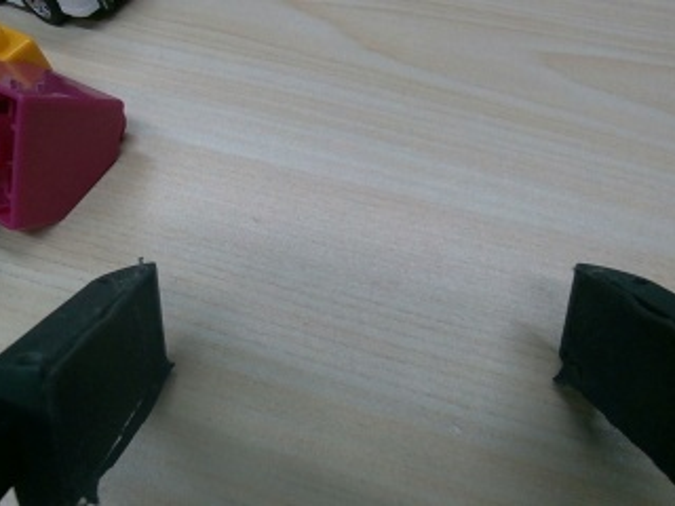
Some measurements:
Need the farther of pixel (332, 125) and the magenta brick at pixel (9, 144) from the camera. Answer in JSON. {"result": "pixel (332, 125)"}
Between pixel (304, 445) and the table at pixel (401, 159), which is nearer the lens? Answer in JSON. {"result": "pixel (304, 445)"}
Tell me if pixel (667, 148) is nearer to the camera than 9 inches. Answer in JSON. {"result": true}
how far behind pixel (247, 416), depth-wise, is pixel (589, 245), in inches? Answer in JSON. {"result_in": 0.8}
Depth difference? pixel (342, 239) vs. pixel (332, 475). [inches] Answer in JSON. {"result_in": 1.0}
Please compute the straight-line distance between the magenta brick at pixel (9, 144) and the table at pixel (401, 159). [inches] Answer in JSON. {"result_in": 3.8}
